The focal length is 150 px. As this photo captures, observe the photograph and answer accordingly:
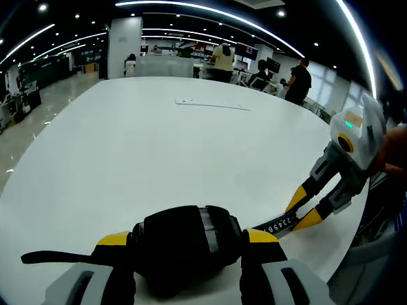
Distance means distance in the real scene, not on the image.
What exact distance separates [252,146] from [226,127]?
0.091 meters

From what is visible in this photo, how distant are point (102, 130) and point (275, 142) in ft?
1.470

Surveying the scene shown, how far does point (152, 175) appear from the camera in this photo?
0.209m

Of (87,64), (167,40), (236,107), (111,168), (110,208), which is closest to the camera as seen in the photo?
(110,208)

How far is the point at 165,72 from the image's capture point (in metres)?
0.961

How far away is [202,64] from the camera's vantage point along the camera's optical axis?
10.088 ft

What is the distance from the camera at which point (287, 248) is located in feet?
0.476

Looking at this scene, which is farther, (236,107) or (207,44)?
(207,44)

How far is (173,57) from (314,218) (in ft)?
3.995

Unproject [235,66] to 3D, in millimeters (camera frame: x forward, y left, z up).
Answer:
(3534, -933, 2418)

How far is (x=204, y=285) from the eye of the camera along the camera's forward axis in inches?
4.04

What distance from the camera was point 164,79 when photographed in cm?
81.6

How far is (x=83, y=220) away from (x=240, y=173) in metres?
0.254

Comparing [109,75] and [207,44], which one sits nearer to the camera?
[109,75]

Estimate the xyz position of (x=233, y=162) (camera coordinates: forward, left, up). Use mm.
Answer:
(271, -57, -19)

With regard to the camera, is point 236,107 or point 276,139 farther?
point 236,107

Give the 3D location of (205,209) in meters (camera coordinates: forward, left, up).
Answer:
(0.087, -0.002, -0.036)

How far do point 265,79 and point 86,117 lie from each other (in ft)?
10.622

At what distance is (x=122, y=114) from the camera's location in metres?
0.351

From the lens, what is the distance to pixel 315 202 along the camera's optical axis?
22.2cm

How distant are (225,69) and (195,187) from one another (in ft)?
10.363

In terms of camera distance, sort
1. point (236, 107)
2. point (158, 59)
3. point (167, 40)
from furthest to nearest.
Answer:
point (167, 40) → point (158, 59) → point (236, 107)
